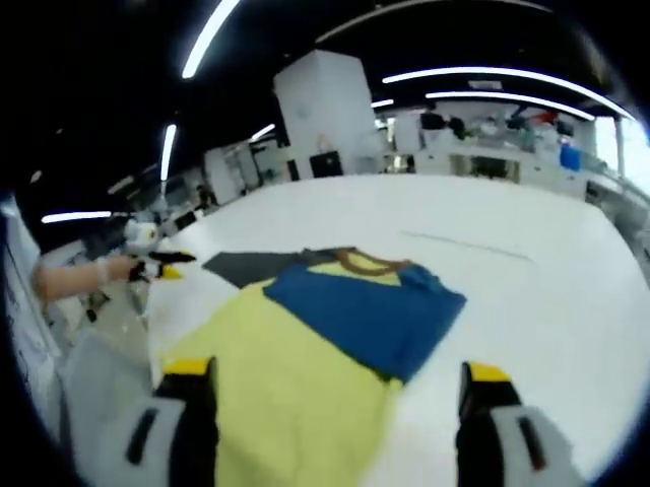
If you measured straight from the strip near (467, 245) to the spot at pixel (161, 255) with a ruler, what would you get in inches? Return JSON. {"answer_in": 26.5}
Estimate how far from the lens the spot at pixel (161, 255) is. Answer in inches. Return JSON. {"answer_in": 15.2}
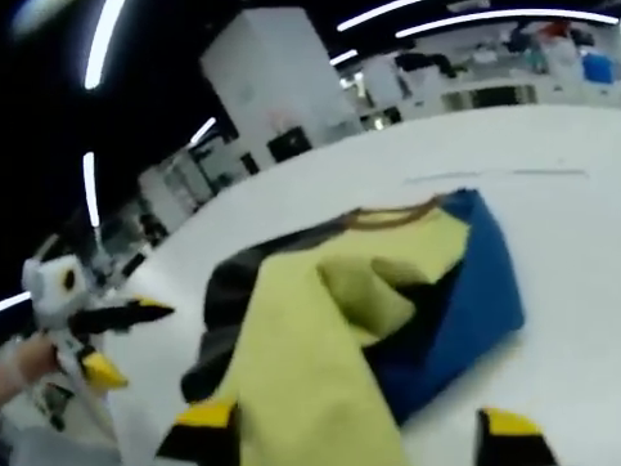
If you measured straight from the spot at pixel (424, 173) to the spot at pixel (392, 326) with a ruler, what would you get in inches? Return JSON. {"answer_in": 13.1}
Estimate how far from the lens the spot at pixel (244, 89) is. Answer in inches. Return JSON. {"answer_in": 108.9}
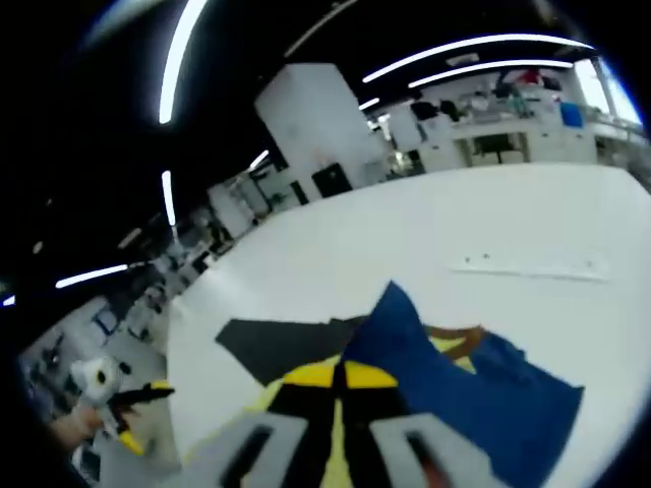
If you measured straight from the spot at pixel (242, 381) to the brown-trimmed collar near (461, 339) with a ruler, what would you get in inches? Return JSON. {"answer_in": 14.3}
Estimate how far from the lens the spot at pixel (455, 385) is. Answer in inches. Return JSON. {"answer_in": 6.3}
